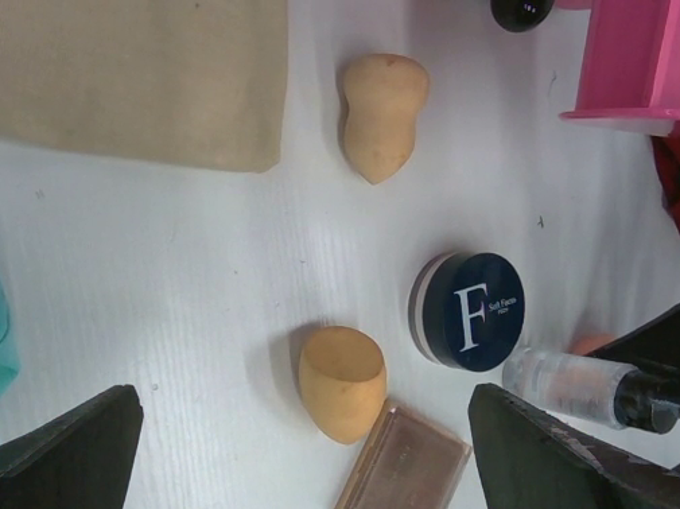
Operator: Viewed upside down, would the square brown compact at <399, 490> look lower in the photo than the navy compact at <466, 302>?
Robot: No
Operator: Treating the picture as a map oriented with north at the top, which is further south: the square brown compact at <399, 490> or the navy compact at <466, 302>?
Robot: The square brown compact
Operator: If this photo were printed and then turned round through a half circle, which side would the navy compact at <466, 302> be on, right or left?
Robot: Left
